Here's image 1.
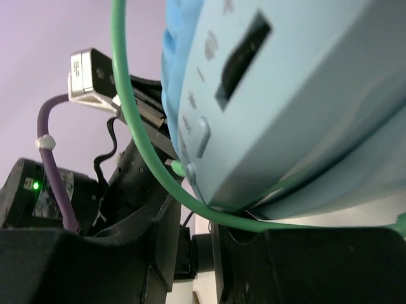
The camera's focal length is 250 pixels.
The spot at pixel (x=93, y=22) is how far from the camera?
Approx. 0.562 m.
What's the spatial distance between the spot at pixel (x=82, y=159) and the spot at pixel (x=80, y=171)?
Approx. 0.031 m.
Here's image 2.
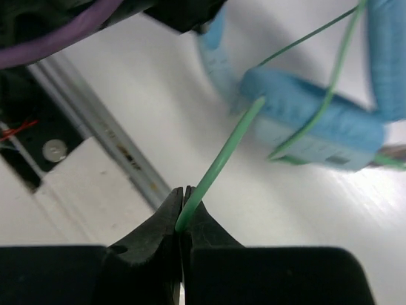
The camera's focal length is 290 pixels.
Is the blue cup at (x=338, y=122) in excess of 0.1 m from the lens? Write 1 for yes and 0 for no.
1
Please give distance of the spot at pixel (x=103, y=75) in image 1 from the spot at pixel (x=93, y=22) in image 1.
Approx. 0.432 m.
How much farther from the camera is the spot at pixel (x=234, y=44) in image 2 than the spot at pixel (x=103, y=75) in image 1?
0.138 m.
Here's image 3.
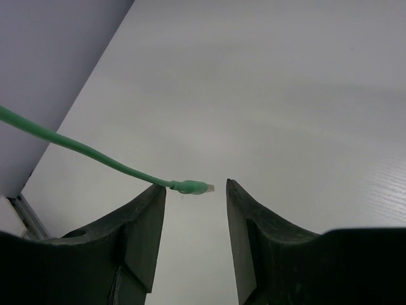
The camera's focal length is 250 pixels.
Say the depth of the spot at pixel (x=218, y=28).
Approx. 0.421 m.
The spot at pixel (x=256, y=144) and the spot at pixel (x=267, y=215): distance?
Approx. 0.216 m.
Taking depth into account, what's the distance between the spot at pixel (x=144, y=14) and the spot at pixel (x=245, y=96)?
Approx. 0.395 m.
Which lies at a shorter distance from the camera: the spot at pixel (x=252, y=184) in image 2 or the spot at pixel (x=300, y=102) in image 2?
The spot at pixel (x=300, y=102) in image 2.
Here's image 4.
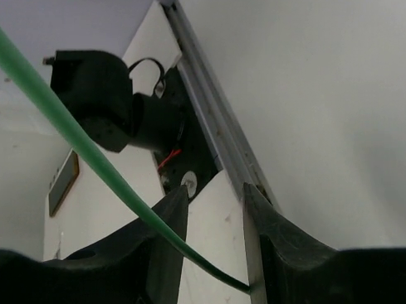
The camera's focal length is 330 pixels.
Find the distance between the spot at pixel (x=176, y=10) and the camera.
Approx. 0.509 m.
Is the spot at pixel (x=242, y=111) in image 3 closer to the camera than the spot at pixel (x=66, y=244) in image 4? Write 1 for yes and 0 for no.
1
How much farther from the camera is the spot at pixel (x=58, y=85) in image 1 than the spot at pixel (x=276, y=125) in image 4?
0.297 m.
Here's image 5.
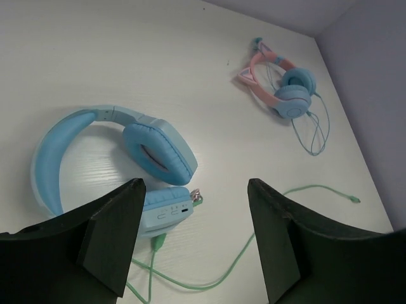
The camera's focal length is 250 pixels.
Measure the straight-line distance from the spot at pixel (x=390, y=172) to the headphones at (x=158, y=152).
Approx. 0.727 m.
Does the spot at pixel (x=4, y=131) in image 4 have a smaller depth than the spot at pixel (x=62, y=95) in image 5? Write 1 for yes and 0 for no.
0
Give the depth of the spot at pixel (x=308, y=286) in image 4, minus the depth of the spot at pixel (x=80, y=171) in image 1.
-0.584 m.
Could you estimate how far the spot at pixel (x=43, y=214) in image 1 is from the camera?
Approx. 0.169 m.
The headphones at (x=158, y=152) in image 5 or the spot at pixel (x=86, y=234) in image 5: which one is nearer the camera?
The spot at pixel (x=86, y=234) in image 5.
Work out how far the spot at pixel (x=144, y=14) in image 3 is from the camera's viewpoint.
Approx. 0.578 m.
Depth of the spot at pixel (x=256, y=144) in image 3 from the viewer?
Approx. 0.301 m.
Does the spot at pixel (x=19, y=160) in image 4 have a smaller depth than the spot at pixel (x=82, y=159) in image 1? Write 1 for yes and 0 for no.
0
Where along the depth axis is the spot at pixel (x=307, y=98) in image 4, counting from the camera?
Approx. 0.258 m.
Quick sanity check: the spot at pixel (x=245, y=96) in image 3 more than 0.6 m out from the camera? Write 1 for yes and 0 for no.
0
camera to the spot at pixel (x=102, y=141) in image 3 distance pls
Approx. 0.475 m.
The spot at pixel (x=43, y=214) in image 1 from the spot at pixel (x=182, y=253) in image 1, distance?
Approx. 0.257 m.
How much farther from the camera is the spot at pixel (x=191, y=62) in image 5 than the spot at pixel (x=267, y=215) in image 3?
0.445 m.
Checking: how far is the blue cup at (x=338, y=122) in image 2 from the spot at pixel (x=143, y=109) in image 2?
Approx. 0.242 m.
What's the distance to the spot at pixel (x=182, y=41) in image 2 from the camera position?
Approx. 0.372 m.
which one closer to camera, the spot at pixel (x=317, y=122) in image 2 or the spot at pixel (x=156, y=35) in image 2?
The spot at pixel (x=317, y=122) in image 2.
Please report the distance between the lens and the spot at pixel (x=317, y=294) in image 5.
Approx. 0.065 m.
